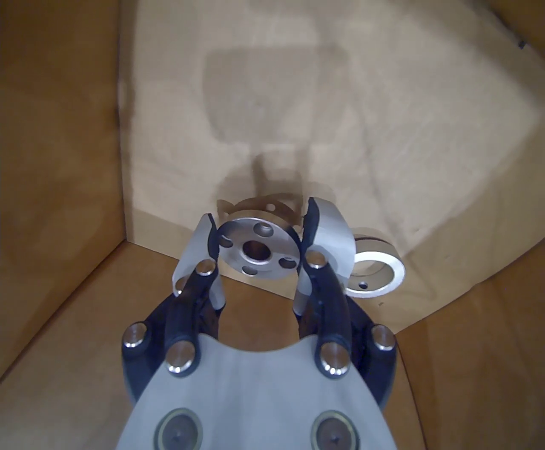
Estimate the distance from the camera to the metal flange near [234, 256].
12.8 cm
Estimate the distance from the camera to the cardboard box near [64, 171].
9.9 cm
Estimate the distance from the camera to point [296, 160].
11.7 cm
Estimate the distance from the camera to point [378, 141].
10.3 cm
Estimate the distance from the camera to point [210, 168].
13.0 cm
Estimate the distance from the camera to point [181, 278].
8.7 cm
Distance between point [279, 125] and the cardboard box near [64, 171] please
11.2 cm
